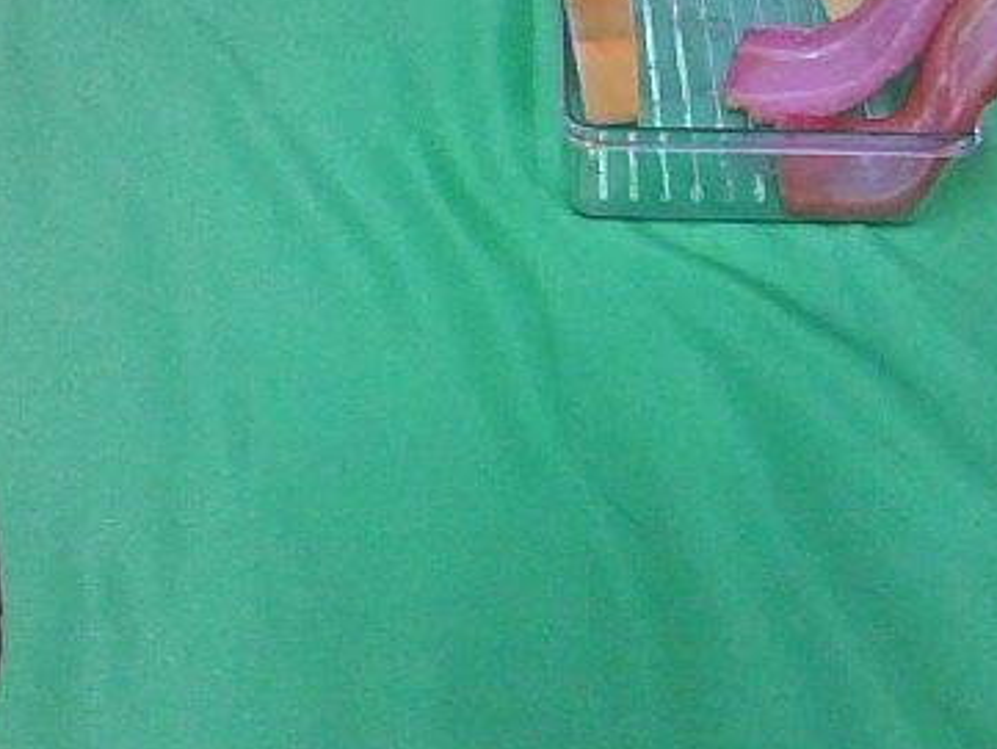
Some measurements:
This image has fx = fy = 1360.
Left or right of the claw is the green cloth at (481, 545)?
Left.
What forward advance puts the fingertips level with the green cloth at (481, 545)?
0.221 m.
